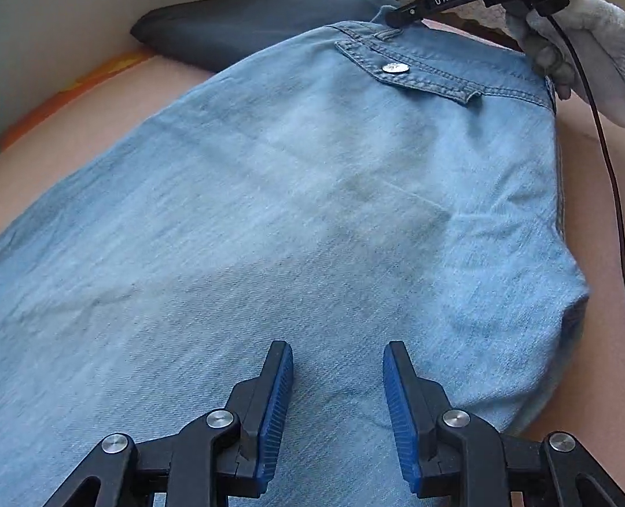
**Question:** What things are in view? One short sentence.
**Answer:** A light-blue denim garment, a dark cushion-like object, a gloved hand, a black device with a cable, and black gripper jaws with blue pads are in view.

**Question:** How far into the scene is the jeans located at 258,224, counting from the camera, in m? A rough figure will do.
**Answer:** About 0.15 m

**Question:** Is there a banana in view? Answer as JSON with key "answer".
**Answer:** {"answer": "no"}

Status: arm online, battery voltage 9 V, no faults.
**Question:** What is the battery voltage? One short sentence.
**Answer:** The battery voltage is 9 V.

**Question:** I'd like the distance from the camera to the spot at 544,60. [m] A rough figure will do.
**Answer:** About 0.19 m

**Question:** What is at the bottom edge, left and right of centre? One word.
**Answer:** Gripper

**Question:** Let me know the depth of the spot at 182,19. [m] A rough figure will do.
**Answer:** About 0.30 m

